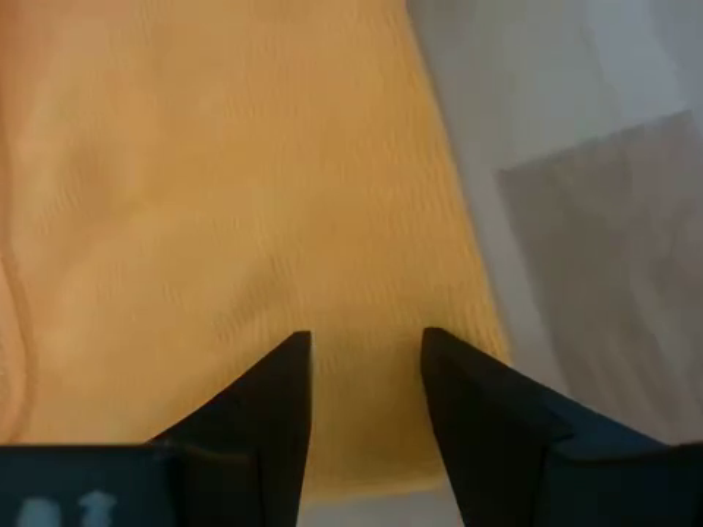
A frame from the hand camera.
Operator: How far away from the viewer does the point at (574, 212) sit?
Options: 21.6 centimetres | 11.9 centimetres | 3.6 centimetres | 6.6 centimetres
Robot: 11.9 centimetres
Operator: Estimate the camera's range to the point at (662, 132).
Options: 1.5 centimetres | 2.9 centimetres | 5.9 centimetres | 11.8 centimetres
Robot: 11.8 centimetres
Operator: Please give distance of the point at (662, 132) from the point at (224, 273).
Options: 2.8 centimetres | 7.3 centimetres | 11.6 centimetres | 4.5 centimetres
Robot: 11.6 centimetres
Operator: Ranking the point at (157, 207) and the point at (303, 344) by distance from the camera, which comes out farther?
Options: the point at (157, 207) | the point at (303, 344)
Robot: the point at (157, 207)
